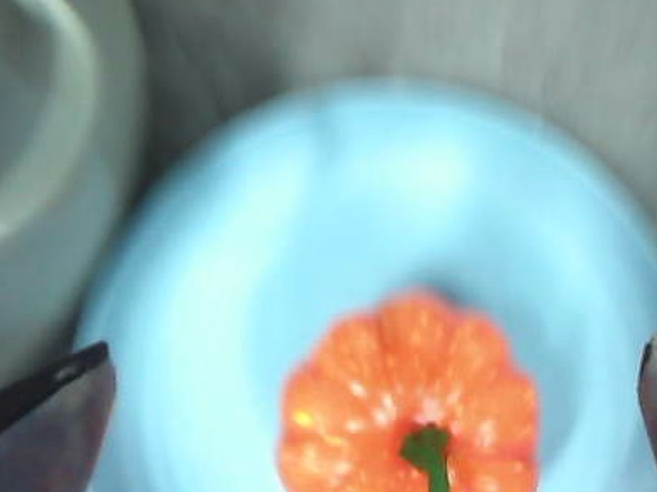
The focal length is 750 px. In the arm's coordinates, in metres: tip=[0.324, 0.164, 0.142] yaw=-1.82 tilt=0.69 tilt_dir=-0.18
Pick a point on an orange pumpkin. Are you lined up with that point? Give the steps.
Orange pumpkin: at (409, 412)
Going straight down, the gripper lands at: (392, 400)
Gap right in the image ≈ 0.004 m
Gap up in the image ≈ -0.004 m
Image right, in the arm's axes = (cos(yaw), sin(yaw)) = (cos(-1.82), sin(-1.82)) = (-0.247, -0.969)
Image up, in the arm's axes = (-sin(yaw), cos(yaw)) = (0.969, -0.247)
Move = gap right · image right + gap up · image up = 0.004 · (-0.247, -0.969) + (-0.004) · (0.969, -0.247) = (-0.005, -0.003) m
Target = tip + move = (0.324, 0.164) + (-0.005, -0.003) = (0.319, 0.161) m
Length of the move = √((-0.005)² + (-0.003)²) = 0.006 m
Lined up (within 0.02 m)? 0.006 < 0.02, so yes
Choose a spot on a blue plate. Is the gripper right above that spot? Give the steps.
Blue plate: at (351, 194)
Going straight down, the gripper lands at: (392, 400)
Gap right in the image ≈ -0.018 m
Gap up in the image ≈ 0.079 m
Image right, in the arm's axes = (cos(yaw), sin(yaw)) = (cos(-1.82), sin(-1.82)) = (-0.247, -0.969)
Image up, in the arm's axes = (-sin(yaw), cos(yaw)) = (0.969, -0.247)
Move = gap right · image right + gap up · image up = -0.018 · (-0.247, -0.969) + 0.079 · (0.969, -0.247) = (0.081, -0.002) m
Target = tip + move = (0.324, 0.164) + (0.081, -0.002) = (0.405, 0.162) m
Length of the move = √(0.081² + (-0.002)²) = 0.081 m
Lined up (within 0.02 m)? 0.081 ≥ 0.02, so no
